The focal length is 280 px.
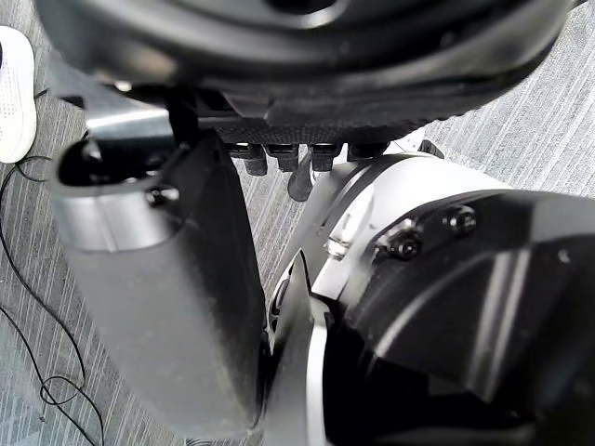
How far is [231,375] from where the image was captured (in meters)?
0.068

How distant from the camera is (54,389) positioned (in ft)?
2.555

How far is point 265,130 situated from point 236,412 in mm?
79

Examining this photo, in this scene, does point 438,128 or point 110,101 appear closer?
point 110,101

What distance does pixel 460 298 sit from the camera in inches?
3.16

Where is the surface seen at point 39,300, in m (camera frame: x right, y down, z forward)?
(-0.694, 0.193, 0.729)

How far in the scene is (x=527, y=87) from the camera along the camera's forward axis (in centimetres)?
51.9

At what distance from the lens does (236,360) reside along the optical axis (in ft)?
0.222

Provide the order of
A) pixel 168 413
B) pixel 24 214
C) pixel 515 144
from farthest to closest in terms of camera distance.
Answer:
pixel 24 214 → pixel 515 144 → pixel 168 413

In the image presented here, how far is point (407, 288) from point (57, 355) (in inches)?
40.35

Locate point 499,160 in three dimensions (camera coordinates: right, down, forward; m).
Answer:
(0.383, -0.131, 0.549)

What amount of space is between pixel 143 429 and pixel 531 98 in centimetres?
121.1

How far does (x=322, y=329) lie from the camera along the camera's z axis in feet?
0.291

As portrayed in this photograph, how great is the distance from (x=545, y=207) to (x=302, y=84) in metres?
0.081

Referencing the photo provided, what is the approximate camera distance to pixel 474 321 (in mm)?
79

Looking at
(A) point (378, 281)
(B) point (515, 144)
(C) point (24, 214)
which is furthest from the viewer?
(C) point (24, 214)

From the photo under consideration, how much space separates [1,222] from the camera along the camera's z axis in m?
0.698

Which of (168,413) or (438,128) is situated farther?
(438,128)

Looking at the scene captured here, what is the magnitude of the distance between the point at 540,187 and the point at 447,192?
0.592m

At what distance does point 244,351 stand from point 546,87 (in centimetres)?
70.7

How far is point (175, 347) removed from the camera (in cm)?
6.0

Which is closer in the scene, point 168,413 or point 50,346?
point 168,413

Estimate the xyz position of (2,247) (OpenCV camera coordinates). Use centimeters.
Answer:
(-78.1, 5.3, 71.1)
